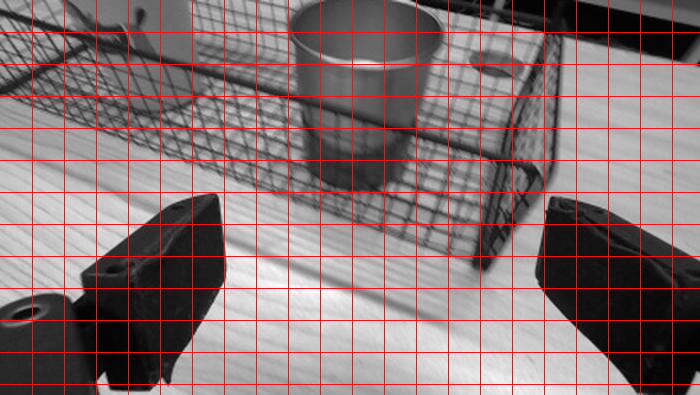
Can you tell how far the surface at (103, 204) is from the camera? Looking through the camera, the surface at (103, 204) is about 21.6 cm away.
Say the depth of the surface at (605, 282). The distance between the lens and the surface at (605, 282) is 7.0 cm.
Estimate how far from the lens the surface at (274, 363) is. In camera coordinates, the surface at (274, 363) has a depth of 16.2 cm.
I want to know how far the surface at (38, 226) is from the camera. The distance from the camera to the surface at (38, 226) is 20.5 cm.
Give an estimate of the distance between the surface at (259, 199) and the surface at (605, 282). Between the surface at (259, 199) and the surface at (605, 282), the distance is 18.4 cm.
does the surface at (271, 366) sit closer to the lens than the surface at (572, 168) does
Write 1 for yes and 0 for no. 1
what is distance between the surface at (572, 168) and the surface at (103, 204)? The surface at (103, 204) lies at a distance from the surface at (572, 168) of about 29.7 cm.
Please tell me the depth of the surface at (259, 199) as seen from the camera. The picture puts the surface at (259, 199) at a depth of 22.2 cm.
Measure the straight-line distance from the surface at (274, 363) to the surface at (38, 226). Taking depth into account, the surface at (274, 363) and the surface at (38, 226) are 15.7 cm apart.
